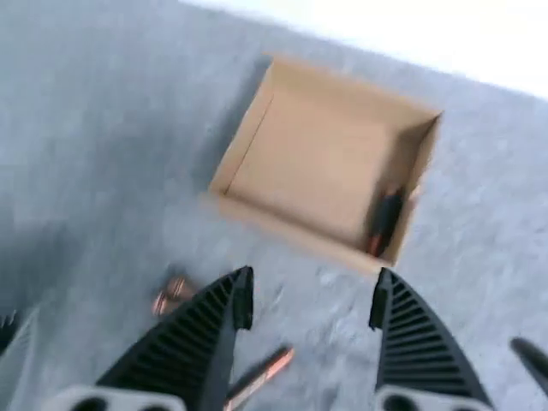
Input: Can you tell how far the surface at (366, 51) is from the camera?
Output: 403 mm
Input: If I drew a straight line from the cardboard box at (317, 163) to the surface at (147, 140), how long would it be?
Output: 163 mm
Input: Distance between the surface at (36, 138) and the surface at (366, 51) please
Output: 337 mm
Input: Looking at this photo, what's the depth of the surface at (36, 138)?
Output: 370 mm
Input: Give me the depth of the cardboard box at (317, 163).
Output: 359 mm
